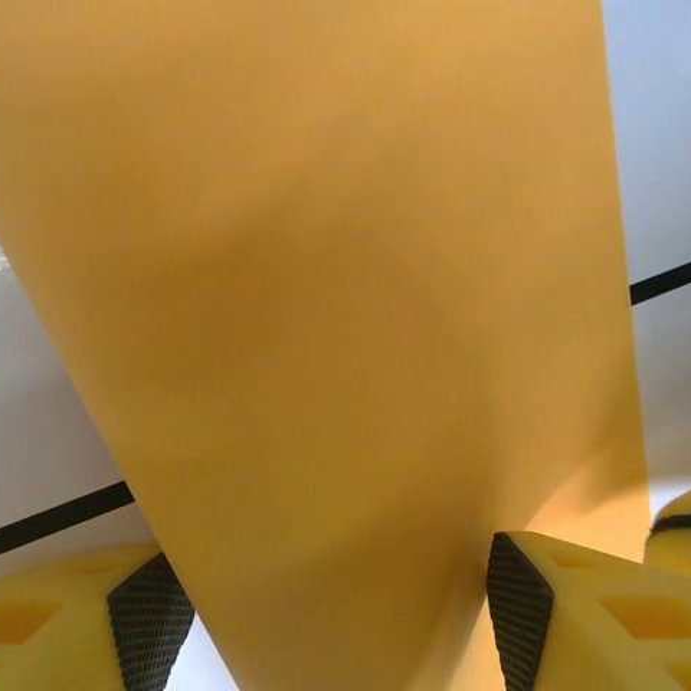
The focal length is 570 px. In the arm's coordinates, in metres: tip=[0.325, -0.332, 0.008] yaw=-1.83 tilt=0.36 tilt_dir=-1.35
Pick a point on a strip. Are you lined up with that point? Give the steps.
Strip: pixel (327, 318)
Going straight down, the gripper lands at: (332, 556)
Gap right in the image ≈ -0.002 m
Gap up in the image ≈ 0.041 m
Image right, in the arm's axes = (cos(yaw), sin(yaw)) = (cos(-1.83), sin(-1.83)) = (-0.256, -0.967)
Image up, in the arm's axes = (-sin(yaw), cos(yaw)) = (0.967, -0.256)
Move = gap right × image right + gap up × image up = -0.002 × (-0.256, -0.967) + 0.041 × (0.967, -0.256) = (0.040, -0.009) m
Goal = tip + move = (0.325, -0.332) + (0.040, -0.009) = (0.365, -0.341) m
Length of the move = √(0.040² + (-0.009)²) = 0.041 m
Lined up (within 0.02 m)? 0.041 ≥ 0.02, so no
